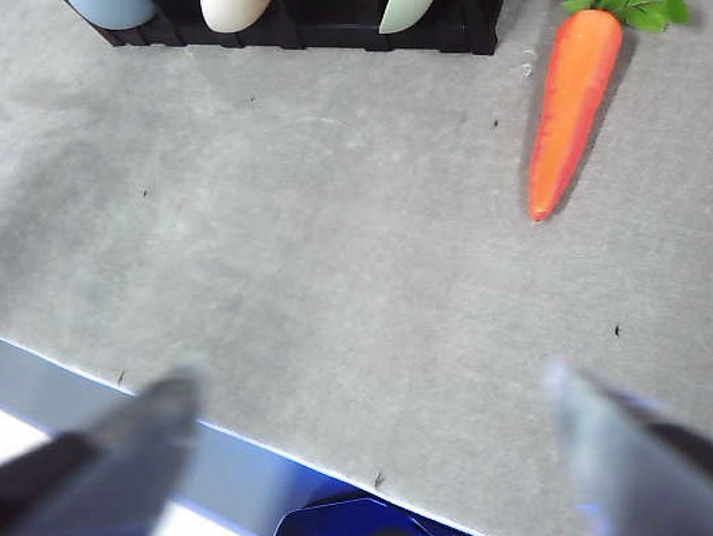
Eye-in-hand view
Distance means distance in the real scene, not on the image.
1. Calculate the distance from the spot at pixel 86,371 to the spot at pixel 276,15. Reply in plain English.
Roughly 0.321 m in a straight line.
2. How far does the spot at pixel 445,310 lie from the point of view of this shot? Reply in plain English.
That's 0.384 m.
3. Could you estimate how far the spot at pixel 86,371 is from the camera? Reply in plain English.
Looks like 0.479 m.
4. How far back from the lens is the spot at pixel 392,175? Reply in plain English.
It's about 0.435 m away.
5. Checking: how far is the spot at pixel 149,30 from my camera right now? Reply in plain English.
Estimated at 0.573 m.
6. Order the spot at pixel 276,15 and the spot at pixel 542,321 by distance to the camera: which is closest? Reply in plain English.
Looks like the spot at pixel 542,321.
